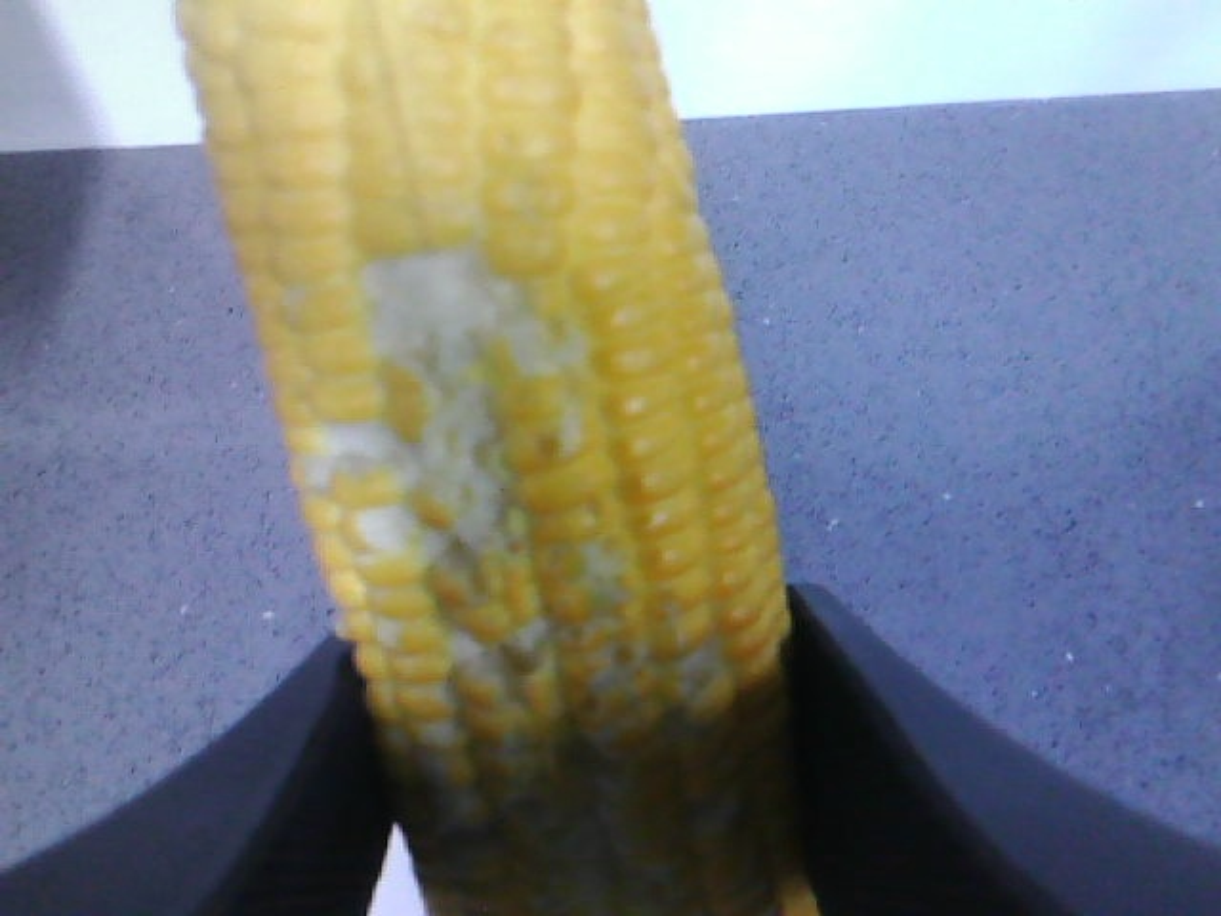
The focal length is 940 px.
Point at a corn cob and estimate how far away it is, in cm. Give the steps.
Position in the image: (506, 441)
Edges: (302, 508), (749, 392)
Span in the image = sqrt((749 - 302)^2 + (508 - 392)^2) = 462 px
Actual span: about 4.6 cm
Depth = focal length * actual span / span in the image = 940 * 4.6 / 462 = 9.4 cm
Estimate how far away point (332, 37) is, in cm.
7.9
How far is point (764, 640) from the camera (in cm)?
10.4
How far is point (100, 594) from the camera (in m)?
0.44
